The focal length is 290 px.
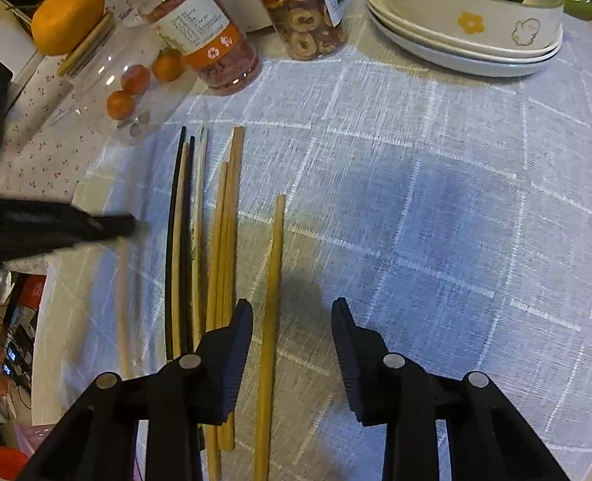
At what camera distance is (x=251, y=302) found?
17.0 centimetres

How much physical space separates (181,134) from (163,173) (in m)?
0.039

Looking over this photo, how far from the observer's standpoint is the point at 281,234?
0.175 m

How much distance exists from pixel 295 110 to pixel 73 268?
298 mm

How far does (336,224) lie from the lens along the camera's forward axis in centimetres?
16.4

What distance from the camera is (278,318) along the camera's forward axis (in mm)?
162

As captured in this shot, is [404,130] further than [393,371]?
Yes

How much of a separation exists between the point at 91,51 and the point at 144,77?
94 mm

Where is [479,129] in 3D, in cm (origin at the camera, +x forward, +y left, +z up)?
(14.5, -11.7, 7.1)

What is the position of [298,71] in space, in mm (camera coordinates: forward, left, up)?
(207, -3, 140)

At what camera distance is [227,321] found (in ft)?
0.553

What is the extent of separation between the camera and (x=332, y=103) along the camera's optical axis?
18.7cm

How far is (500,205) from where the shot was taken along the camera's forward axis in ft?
0.430

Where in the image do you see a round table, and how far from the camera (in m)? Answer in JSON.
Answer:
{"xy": [482, 173], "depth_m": 0.139}

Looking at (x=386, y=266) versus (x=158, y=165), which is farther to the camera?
(x=158, y=165)

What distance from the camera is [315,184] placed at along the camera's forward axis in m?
0.175

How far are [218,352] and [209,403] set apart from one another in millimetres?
22

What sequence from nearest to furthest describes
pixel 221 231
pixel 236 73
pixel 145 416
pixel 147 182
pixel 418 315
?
pixel 145 416, pixel 418 315, pixel 221 231, pixel 236 73, pixel 147 182
